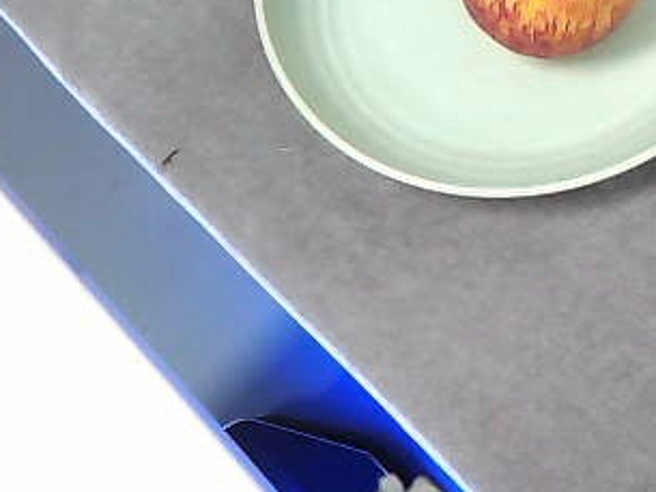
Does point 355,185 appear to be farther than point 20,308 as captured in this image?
No

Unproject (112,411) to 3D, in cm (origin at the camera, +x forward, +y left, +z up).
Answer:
(37.8, 8.3, -6.4)

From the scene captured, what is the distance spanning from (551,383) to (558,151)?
8.4 cm

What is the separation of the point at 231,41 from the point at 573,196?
0.511 feet

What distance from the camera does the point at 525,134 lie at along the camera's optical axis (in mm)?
355

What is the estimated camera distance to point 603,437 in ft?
1.03

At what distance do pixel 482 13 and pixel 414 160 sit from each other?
56 mm

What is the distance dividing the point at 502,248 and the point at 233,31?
148 mm

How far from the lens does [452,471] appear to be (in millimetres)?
325

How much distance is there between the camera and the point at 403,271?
355mm

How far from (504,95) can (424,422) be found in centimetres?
12.6

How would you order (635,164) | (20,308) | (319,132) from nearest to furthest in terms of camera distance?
(635,164) < (319,132) < (20,308)

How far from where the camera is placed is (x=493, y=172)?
0.35 meters

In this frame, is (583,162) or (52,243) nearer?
(583,162)

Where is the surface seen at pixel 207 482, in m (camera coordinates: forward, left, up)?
(0.353, 0.044, -0.087)

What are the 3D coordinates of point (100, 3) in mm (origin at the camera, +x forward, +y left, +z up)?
(432, 96, 102)

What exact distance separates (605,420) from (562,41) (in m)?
0.13

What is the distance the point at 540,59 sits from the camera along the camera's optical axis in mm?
364

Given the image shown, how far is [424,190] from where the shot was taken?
1.194 feet

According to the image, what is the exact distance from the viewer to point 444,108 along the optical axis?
36.8 centimetres

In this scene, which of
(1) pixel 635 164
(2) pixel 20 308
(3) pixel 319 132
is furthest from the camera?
(2) pixel 20 308

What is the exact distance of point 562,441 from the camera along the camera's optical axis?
1.043ft

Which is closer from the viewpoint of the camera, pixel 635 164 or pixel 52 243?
pixel 635 164
